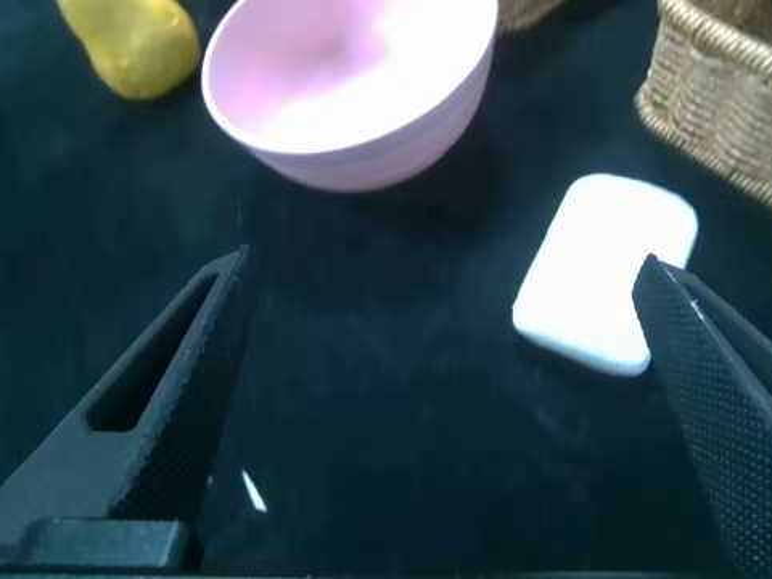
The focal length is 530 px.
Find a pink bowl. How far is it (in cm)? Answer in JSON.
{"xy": [343, 79], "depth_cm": 31.5}
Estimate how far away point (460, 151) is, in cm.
29.4
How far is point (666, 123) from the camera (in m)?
0.264
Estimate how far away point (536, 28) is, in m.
0.320
